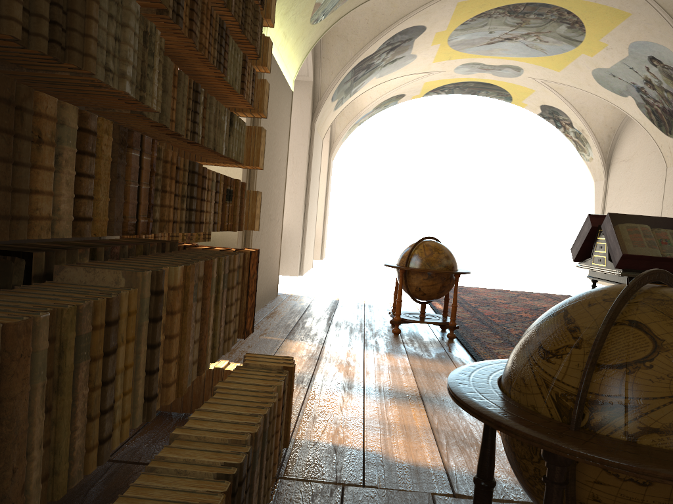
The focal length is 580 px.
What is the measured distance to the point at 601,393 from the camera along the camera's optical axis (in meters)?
1.65

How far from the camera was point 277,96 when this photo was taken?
957cm

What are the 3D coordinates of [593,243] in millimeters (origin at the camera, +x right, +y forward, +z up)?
(3868, 8783, 299)

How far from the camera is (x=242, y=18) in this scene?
3.04 m

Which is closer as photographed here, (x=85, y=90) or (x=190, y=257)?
(x=85, y=90)

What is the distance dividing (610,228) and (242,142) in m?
6.05

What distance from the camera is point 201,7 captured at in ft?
7.96

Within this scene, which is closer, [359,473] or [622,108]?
[359,473]

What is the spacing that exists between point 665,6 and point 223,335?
14.4 meters

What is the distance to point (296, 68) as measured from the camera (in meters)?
11.1

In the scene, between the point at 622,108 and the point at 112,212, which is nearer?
the point at 112,212

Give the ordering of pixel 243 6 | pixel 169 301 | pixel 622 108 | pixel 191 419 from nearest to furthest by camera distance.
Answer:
1. pixel 169 301
2. pixel 191 419
3. pixel 243 6
4. pixel 622 108

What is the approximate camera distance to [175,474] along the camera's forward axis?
2106mm

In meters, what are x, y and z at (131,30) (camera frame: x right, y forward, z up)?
(-0.59, 1.67, 0.67)

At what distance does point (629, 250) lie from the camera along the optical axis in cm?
749

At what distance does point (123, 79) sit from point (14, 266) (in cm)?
80

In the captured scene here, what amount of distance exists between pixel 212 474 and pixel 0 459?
0.90 metres

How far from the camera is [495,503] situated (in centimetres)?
331

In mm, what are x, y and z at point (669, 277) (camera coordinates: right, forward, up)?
(1144, 2003, -47)

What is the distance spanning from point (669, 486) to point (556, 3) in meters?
15.6

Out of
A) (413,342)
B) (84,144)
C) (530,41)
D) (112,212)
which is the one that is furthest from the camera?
(530,41)

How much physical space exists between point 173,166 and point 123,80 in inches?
23.9

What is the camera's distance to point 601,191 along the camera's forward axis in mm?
23668
